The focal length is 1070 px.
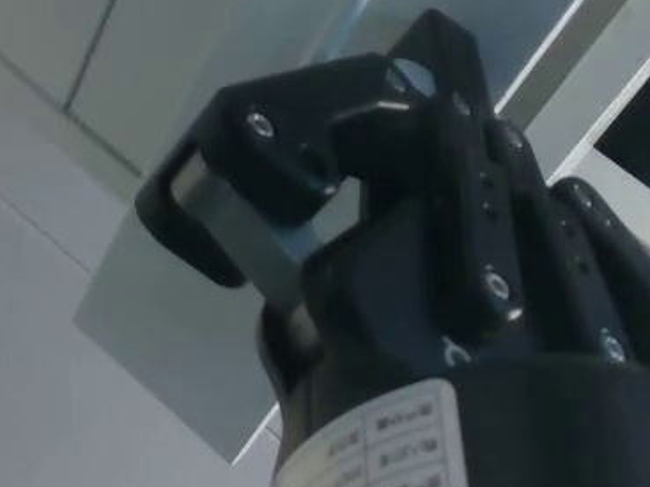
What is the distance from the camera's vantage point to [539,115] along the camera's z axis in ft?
1.13

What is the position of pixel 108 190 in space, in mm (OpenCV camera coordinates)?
(-89, -22, 442)

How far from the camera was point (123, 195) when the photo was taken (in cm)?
43.8

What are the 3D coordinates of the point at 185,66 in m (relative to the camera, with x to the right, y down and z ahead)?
(-0.053, -0.067, 0.403)

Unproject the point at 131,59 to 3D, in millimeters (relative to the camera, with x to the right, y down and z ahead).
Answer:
(-75, -71, 414)

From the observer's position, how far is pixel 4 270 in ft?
4.23

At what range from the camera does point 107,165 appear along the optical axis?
17.22 inches

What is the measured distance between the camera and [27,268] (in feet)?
4.23

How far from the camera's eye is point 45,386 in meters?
1.26

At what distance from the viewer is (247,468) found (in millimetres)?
1246

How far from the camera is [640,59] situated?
1.065ft

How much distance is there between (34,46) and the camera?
434mm
